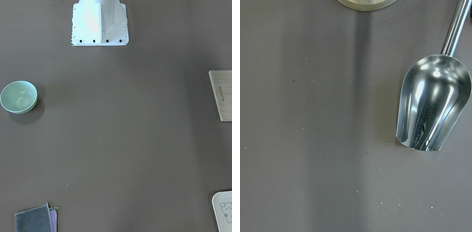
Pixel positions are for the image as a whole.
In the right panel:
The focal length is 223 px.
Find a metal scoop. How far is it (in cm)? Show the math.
Location: (434, 109)
Edge pixels: (415, 62), (471, 88)
Apparent size = sqrt((471 - 415)^2 + (88 - 62)^2) = 62 px
Real size: about 8.6 cm
Depth = focal length * real size / apparent size = 223 * 8.6 / 62 = 30.9 cm
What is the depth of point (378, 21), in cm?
36.2
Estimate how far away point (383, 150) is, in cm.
36.0
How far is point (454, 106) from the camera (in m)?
0.329
